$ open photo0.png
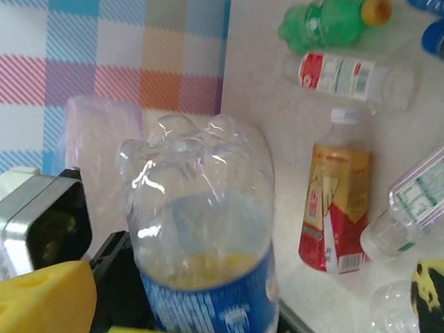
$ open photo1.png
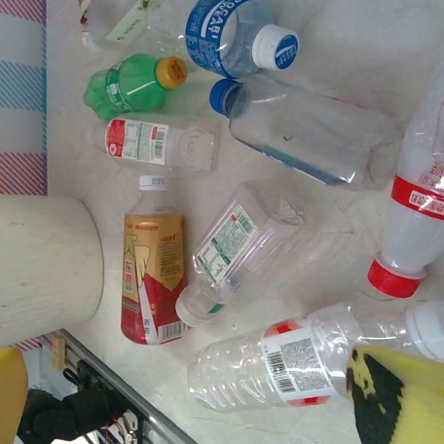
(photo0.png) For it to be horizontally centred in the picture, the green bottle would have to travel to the left.
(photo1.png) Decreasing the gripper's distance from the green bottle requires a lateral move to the left.
